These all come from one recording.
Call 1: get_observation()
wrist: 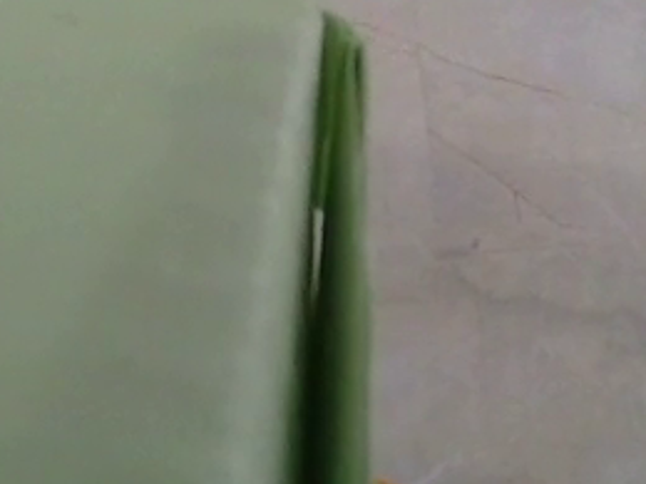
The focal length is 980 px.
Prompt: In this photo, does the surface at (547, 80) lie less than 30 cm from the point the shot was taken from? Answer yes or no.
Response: Yes.

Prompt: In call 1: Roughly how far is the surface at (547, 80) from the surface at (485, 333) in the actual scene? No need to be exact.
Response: 5 cm.

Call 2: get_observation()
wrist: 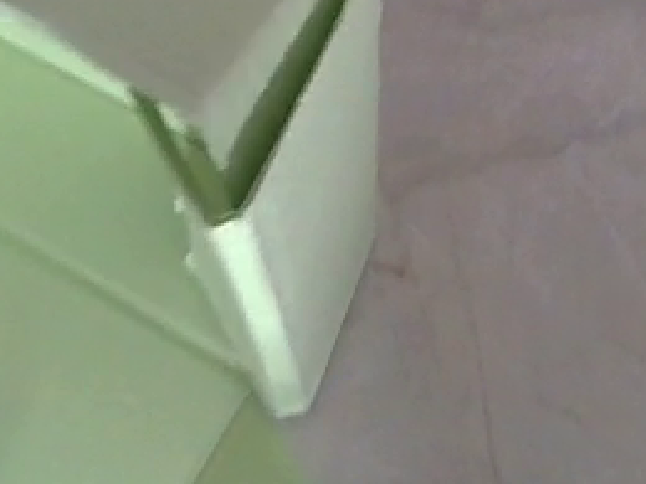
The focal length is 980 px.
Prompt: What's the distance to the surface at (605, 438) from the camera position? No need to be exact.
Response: 19 cm.

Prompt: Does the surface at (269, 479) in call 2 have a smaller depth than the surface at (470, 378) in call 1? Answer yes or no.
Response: No.

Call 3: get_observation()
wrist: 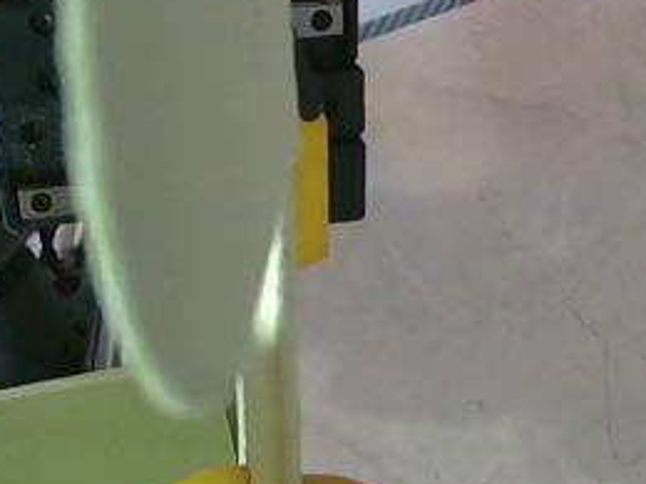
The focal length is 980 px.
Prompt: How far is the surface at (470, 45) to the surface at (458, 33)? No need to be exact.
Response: 3 cm.

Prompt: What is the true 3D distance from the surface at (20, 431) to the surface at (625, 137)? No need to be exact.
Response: 40 cm.

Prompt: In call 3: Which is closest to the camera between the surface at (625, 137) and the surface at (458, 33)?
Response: The surface at (625, 137).

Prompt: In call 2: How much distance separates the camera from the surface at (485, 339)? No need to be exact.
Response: 20 cm.

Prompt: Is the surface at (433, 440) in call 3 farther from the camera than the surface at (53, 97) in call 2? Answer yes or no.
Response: Yes.

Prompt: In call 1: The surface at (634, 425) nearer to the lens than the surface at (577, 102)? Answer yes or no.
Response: Yes.

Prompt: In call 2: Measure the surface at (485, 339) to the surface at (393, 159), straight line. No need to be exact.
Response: 4 cm.

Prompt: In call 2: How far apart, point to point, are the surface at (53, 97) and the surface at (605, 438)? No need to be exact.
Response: 14 cm.

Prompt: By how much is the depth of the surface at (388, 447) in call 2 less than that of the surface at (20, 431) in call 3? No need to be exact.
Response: 4 cm.

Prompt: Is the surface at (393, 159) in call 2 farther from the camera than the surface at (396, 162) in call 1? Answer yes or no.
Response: Yes.

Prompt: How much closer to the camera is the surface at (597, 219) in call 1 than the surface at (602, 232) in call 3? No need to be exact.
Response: 32 cm.

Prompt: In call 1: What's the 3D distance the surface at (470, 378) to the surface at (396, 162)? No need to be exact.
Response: 4 cm.

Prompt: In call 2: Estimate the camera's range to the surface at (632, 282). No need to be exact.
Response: 20 cm.

